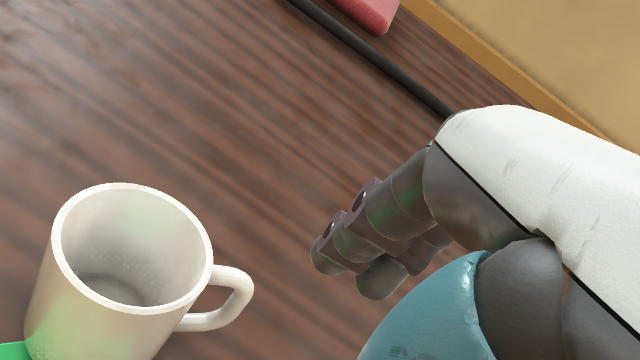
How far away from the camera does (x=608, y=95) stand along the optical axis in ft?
8.50

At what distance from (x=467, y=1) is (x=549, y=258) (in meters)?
2.60

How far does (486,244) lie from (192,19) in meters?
0.51

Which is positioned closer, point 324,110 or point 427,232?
point 427,232

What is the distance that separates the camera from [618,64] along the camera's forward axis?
8.186 feet

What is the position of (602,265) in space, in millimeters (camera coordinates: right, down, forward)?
(40, 12, 83)

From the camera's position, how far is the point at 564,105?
2.64 m

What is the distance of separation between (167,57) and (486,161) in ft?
1.46

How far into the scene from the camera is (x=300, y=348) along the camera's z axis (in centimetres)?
42.1

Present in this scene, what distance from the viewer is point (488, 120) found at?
13.7 cm

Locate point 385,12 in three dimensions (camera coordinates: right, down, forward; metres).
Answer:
(0.081, -0.208, 0.733)

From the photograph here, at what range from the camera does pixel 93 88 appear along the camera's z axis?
0.46 metres

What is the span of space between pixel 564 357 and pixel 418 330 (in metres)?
0.02

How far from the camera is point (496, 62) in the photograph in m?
2.57

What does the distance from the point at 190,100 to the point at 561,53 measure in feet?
7.80

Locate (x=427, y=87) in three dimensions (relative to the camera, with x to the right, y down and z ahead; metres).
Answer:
(0.135, -0.116, 0.741)

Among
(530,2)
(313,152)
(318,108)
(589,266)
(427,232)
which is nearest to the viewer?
(589,266)

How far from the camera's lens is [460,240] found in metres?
0.14

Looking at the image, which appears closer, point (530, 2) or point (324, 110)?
point (324, 110)

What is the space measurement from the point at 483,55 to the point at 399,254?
2524 millimetres

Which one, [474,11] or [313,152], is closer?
[313,152]

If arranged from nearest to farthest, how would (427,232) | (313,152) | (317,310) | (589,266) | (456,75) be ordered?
(589,266), (427,232), (317,310), (313,152), (456,75)

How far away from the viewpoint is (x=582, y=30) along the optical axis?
244.9 centimetres
